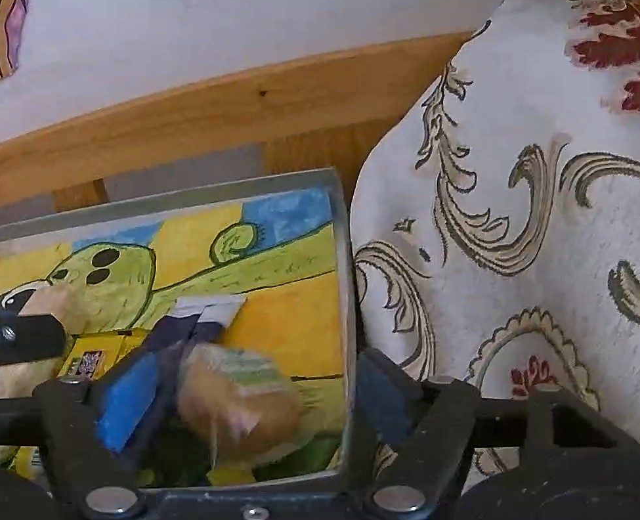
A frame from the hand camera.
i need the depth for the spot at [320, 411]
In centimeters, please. approximately 21.1 centimeters
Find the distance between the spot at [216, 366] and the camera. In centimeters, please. approximately 21.5 centimeters
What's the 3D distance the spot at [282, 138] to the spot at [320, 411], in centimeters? approximately 22.5 centimeters
